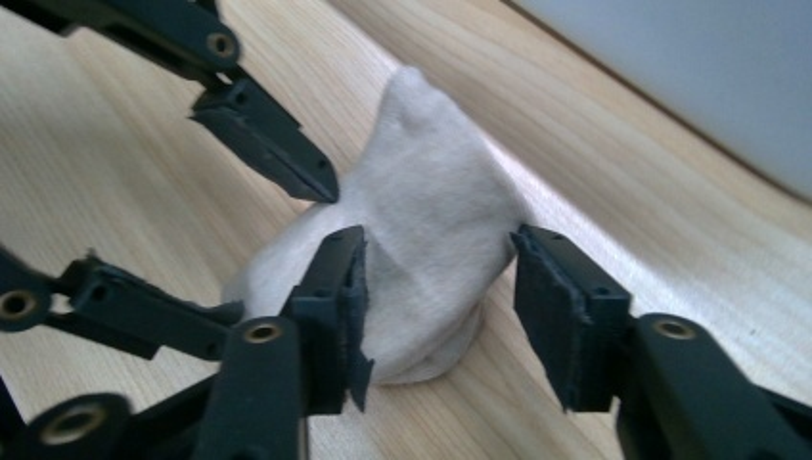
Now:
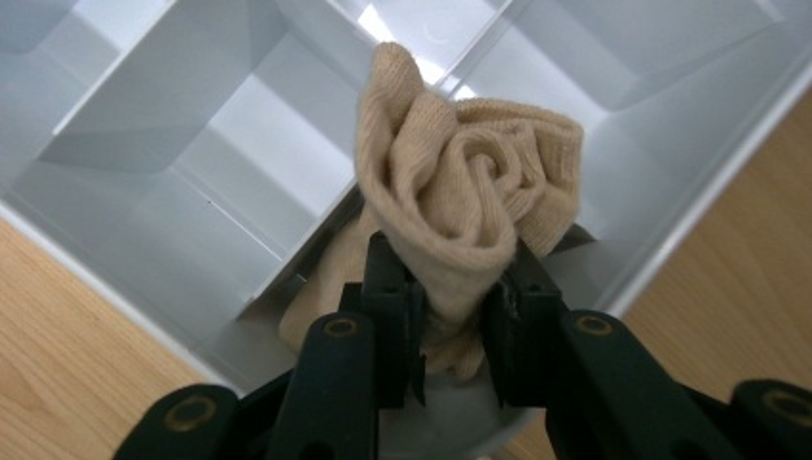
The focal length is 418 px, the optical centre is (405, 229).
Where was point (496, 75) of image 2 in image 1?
out of view
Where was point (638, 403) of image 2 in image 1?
on the gripper
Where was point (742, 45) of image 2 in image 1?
out of view
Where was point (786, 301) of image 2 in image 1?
out of view
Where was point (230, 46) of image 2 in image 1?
out of view
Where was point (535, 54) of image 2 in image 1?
out of view
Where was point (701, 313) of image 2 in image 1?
out of view
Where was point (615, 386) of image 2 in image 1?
on the gripper
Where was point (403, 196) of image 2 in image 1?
moved
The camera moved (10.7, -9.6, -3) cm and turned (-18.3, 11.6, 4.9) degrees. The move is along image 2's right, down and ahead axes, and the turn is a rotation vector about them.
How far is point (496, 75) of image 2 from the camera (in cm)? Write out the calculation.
In image 1: out of view, so can't triangulate
Depth ≈ 16.1 cm
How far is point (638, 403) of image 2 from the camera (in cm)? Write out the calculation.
In image 1: it moves with the camera, so can't triangulate
Depth ≈ 5.0 cm
